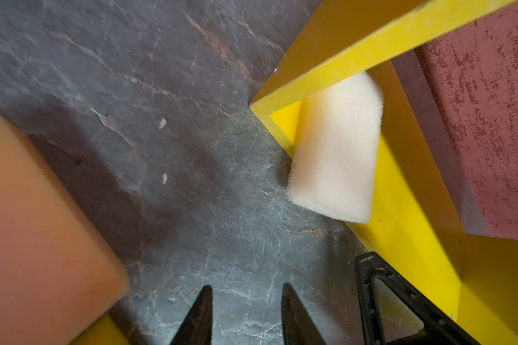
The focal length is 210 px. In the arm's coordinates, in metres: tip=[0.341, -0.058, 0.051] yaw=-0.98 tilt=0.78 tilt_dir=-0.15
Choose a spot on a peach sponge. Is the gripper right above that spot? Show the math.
Peach sponge: pixel (24, 217)
Where the gripper would land: (206, 269)
Error right in the picture: about -0.075 m
Error up in the picture: about 0.036 m
Picture right, in the arm's axes = (cos(yaw), sin(yaw)) = (cos(-0.98), sin(-0.98)) = (0.557, -0.830)
Picture up, in the arm's axes = (-sin(yaw), cos(yaw)) = (0.830, 0.557)
Move = error right * picture right + error up * picture up = -0.075 * (0.557, -0.830) + 0.036 * (0.830, 0.557) = (-0.012, 0.082) m
Target = tip + move = (0.341, -0.058) + (-0.012, 0.082) = (0.329, 0.024) m
Distance to move = sqrt((-0.012)^2 + 0.082^2) = 0.083 m
Lined up (within 0.02 m)? 0.083 >= 0.02, so no
